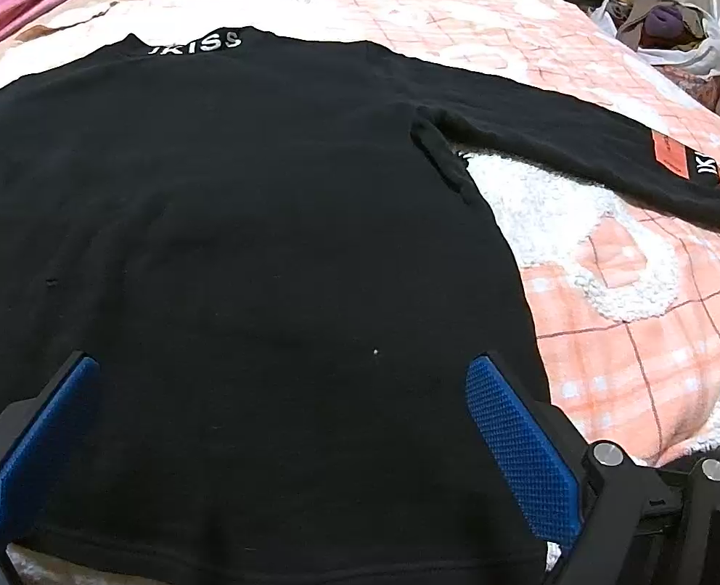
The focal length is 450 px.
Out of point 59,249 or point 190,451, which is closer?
point 190,451

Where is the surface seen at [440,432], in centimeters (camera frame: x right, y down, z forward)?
(3.3, 5.6, 17.2)

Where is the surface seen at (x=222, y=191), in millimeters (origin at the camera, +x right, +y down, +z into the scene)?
(-77, -56, 238)

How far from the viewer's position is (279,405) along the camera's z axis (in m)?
0.17

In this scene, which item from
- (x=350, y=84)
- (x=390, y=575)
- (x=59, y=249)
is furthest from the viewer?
(x=350, y=84)

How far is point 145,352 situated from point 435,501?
5.25 inches

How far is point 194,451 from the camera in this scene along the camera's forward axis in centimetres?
15.6

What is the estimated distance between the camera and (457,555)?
0.468 ft

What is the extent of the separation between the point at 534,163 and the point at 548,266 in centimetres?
8.9

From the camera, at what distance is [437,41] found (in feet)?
1.47

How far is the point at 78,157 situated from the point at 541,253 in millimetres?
306

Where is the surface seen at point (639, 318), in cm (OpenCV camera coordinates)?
(16.1, 2.0, 22.1)

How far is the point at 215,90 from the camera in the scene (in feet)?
1.04

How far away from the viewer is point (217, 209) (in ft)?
0.75

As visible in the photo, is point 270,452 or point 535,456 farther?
point 270,452

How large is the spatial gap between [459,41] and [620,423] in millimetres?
438

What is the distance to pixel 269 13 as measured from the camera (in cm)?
48.6

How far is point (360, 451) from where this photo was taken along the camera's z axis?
0.538ft

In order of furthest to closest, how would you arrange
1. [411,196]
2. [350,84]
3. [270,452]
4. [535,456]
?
[350,84] → [411,196] → [270,452] → [535,456]

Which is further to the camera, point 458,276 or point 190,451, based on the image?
point 458,276

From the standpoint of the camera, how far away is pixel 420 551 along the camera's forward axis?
0.470 feet

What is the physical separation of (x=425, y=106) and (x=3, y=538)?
12.15 inches

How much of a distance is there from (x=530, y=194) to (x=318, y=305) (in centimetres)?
15.9
